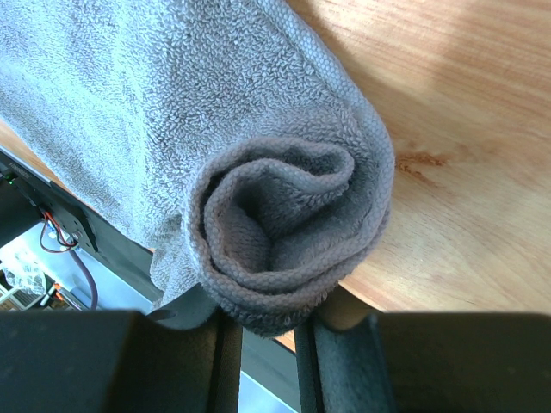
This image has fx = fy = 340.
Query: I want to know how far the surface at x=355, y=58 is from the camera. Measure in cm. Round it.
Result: 10
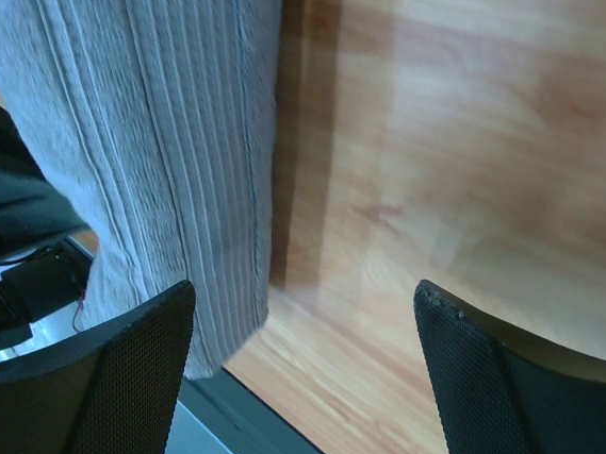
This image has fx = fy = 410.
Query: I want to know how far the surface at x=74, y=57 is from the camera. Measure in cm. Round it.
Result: 12
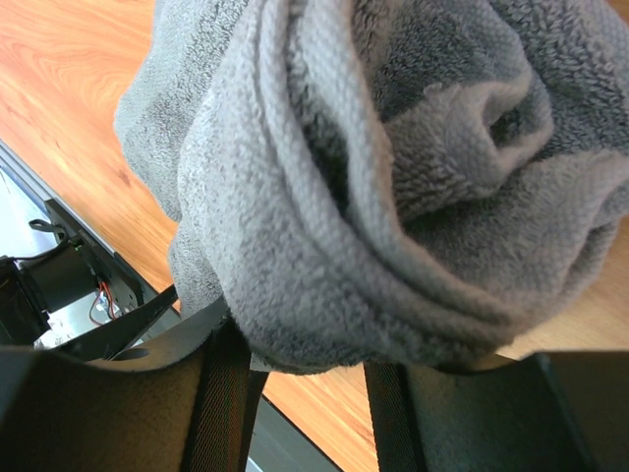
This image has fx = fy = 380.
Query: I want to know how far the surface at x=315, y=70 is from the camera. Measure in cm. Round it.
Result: 7
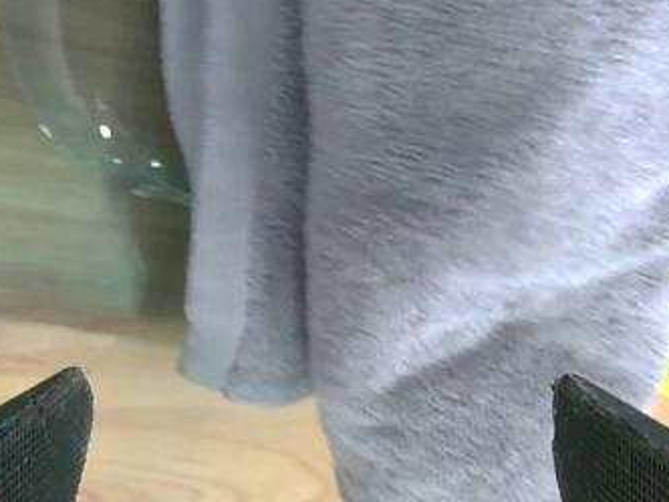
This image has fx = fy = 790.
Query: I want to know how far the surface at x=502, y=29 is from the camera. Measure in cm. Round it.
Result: 14
